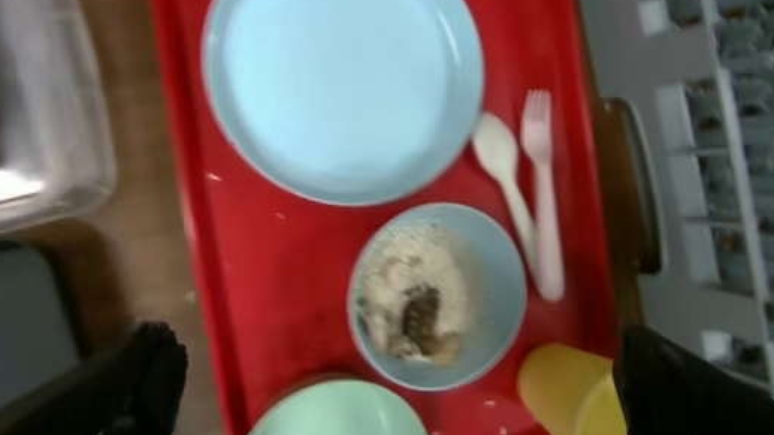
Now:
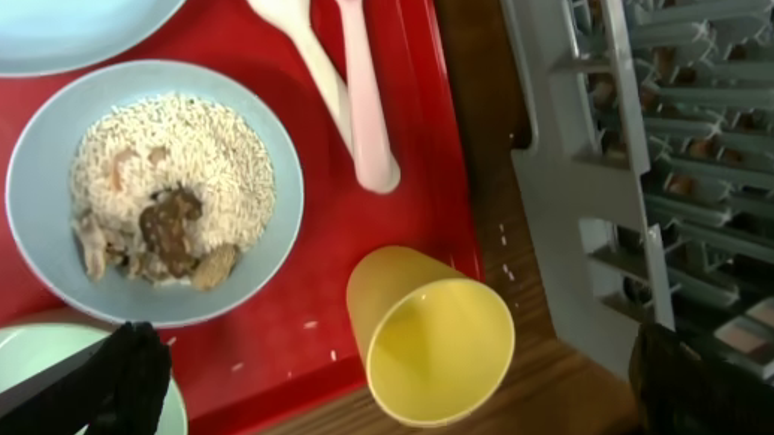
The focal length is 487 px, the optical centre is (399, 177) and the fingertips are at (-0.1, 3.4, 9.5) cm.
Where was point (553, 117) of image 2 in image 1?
[683, 253]
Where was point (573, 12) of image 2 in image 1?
[701, 184]
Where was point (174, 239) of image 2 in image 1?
[428, 326]
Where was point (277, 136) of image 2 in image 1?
[506, 255]
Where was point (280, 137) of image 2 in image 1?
[510, 256]
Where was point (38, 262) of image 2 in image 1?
[354, 334]
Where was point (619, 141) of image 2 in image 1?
[727, 275]
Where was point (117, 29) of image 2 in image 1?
[398, 176]
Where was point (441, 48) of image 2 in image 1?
[599, 199]
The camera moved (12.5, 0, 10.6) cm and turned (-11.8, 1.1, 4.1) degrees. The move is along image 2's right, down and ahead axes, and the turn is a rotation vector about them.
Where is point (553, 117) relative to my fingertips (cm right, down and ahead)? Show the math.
Same point in image 1: (683, 253)
Lens distortion: small
Corrected for the turn = (683, 253) rotated by (11.8, -1.1, -4.1) degrees = (670, 132)
Shift in x = 670 − 553 = 117 px
Pixels from centre = 670 − 399 = 271 px
Depth = (focal length × move right − pixels from centre × move ahead) ÷ shift = (487 × 12.5 − 271 × 10.6) ÷ 117 = (6087.5 − 2872.6) ÷ 117 = 3214.9 ÷ 117 = 27.5 cm
Right of the camera = (x − centre x) × depth ÷ focal length = (553 − 399) × 27.5 ÷ 487 = 8.7 cm
Down from the camera = (y − centre y) × depth ÷ focal length = (117 − 177) × 27.5 ÷ 487 = -3.4 cm
Offset = (right, down, depth) − fingertips = (8.7, -3.4, 27.5) − (-0.1, 3.4, 9.5) = (8.8, -6.8, 18.0) cm
If I closed now, would that point be between the fingertips? no
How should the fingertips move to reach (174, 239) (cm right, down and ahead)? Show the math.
Same point in image 1: (428, 326)
Lens distortion: small
Corrected for the turn = (428, 326) rotated by (11.8, -1.1, -4.1) degrees = (424, 219)
Shift in x = 424 − 174 = 250 px
Pixels from centre = 424 − 399 = 25 px
Depth = (focal length × move right − pixels from centre × move ahead) ÷ shift = (487 × 12.5 − 25 × 10.6) ÷ 250 = (6087.5 − 265) ÷ 250 = 5822.5 ÷ 250 = 23.3 cm
Right of the camera = (x − centre x) × depth ÷ focal length = (174 − 399) × 23.3 ÷ 487 = -10.8 cm
Down from the camera = (y − centre y) × depth ÷ focal length = (239 − 177) × 23.3 ÷ 487 = 3.0 cm
Offset = (right, down, depth) − fingertips = (-10.8, 3.0, 23.3) − (-0.1, 3.4, 9.5) = (-10.7, -0.4, 13.8) cm
If I closed now, would that point be between the fingertips? no
